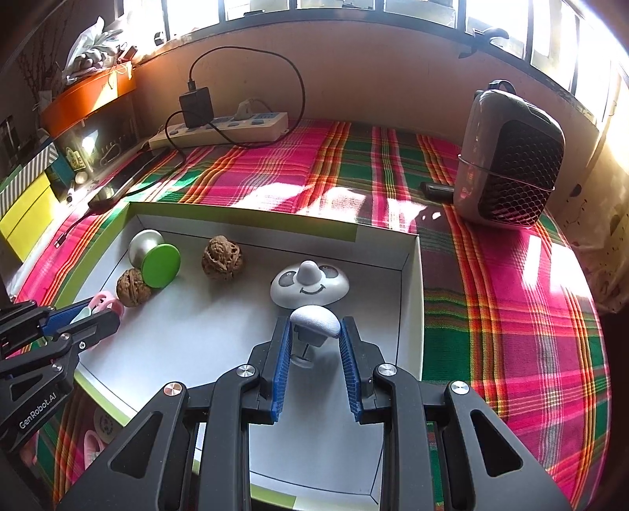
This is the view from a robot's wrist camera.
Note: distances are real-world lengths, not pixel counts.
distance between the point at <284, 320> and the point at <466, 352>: 11.4 centimetres
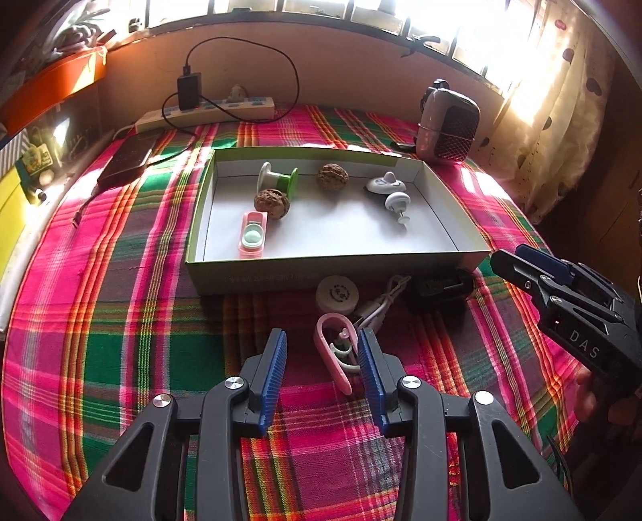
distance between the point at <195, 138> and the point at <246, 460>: 38.4 centimetres
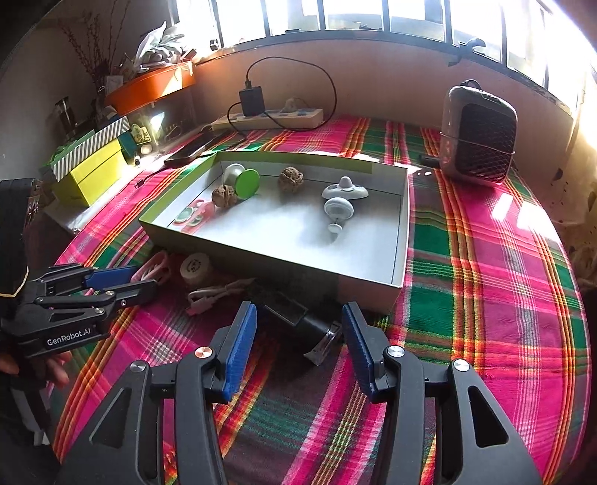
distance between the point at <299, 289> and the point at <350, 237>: 7.0 centimetres
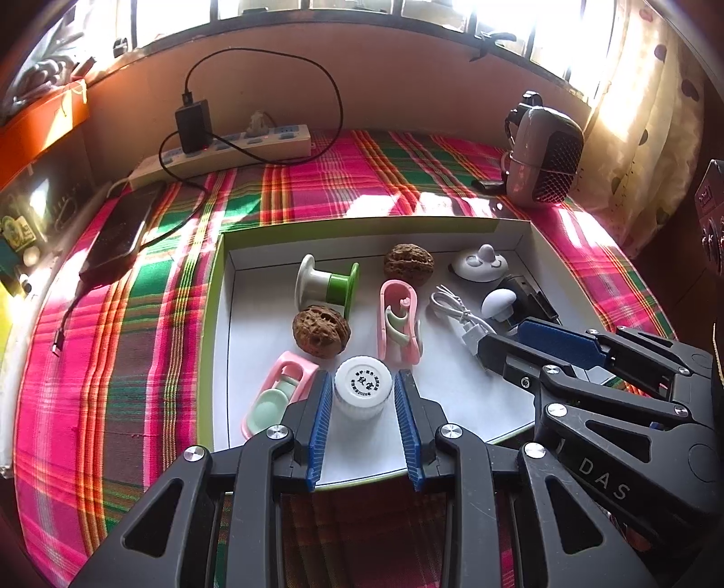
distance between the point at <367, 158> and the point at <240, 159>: 16.0 centimetres
